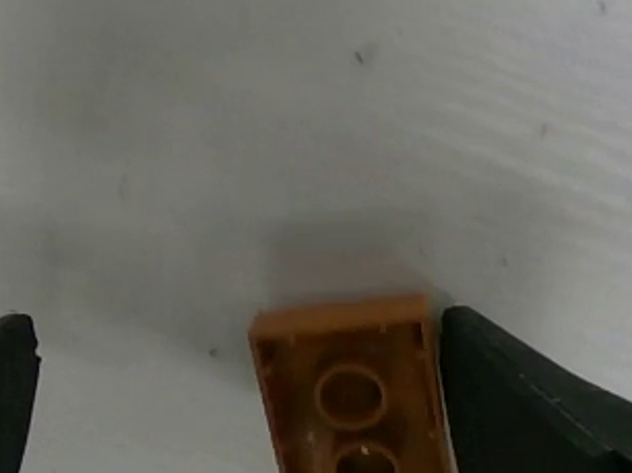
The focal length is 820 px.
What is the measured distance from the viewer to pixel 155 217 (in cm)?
15.1

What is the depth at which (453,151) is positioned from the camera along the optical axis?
0.14 metres

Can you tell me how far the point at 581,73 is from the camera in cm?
13.5

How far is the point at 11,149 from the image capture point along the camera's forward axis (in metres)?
0.15

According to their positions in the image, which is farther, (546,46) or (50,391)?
(50,391)

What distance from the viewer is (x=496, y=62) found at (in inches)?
5.34

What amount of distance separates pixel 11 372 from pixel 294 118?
0.06 meters

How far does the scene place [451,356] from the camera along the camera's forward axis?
5.52 inches

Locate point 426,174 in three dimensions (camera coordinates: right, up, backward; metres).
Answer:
(0.019, 0.011, -0.143)

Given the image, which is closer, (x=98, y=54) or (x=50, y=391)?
(x=98, y=54)

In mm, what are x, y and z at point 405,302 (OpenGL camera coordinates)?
(16, -12, -147)

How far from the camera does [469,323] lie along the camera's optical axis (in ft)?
0.44

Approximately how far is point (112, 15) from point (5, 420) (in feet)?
0.23

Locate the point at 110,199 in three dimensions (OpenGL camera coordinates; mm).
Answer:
(-38, 7, -150)

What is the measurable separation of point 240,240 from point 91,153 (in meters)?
0.03

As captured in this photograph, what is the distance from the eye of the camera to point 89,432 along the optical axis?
0.17 metres

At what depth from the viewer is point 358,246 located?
0.15m

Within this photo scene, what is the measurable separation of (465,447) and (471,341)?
0.02 m

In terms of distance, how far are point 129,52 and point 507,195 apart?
0.07m
